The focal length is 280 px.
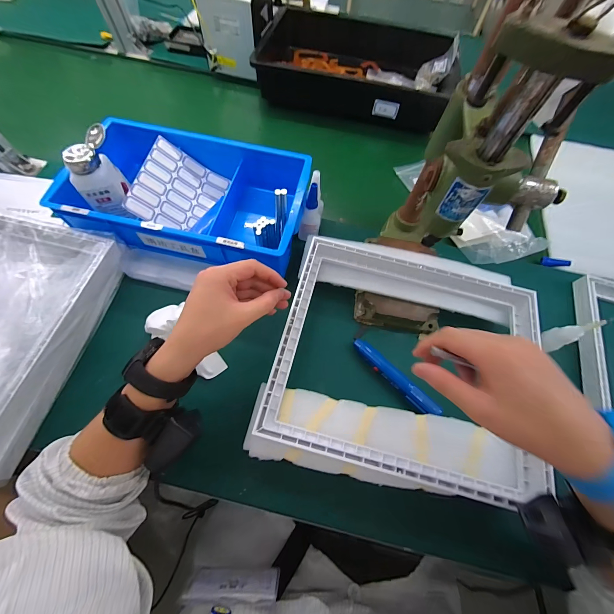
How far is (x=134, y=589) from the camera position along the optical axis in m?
0.227

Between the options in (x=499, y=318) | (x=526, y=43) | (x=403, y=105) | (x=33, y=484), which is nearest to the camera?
(x=526, y=43)

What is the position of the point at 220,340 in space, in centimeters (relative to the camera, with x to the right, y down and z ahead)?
(-8.6, 3.4, 28.0)

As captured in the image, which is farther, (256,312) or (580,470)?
(256,312)

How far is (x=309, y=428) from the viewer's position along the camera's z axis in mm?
328

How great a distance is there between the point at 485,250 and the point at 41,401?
2.165 ft

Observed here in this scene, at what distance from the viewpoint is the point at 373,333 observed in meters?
0.425

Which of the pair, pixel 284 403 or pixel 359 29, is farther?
pixel 359 29

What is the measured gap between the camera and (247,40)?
0.591 m

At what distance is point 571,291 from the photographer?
468 millimetres

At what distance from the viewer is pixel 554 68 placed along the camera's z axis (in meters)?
0.179

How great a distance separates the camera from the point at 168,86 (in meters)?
0.733

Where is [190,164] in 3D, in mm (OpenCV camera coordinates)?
(-200, -245, 480)

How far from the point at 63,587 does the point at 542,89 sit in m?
0.490

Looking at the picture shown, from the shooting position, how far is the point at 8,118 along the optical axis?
78.0 centimetres

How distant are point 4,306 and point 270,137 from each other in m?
0.650

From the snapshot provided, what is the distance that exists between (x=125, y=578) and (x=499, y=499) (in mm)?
354

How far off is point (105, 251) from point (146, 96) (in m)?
0.636

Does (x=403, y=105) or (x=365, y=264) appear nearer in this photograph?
(x=365, y=264)

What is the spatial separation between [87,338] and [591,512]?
1.886 feet

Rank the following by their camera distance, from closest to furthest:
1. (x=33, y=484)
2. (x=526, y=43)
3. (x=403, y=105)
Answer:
1. (x=526, y=43)
2. (x=33, y=484)
3. (x=403, y=105)

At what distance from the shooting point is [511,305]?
399 millimetres

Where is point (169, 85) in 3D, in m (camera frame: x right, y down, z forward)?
(-0.360, -0.581, 0.730)
